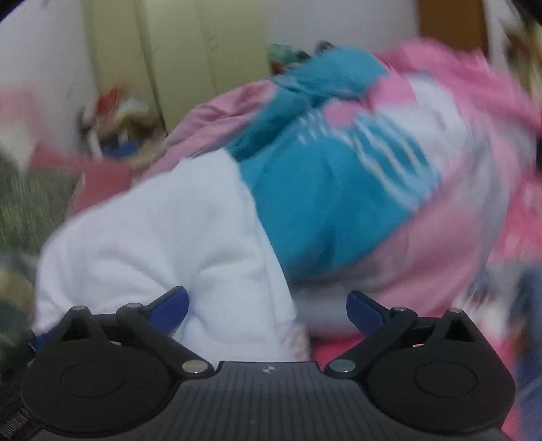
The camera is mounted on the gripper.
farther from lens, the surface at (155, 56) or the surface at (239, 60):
surface at (239, 60)
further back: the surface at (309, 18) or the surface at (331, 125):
surface at (309, 18)
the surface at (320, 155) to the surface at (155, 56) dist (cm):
132
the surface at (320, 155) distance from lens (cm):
23
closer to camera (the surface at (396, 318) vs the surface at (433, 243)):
surface at (396, 318)
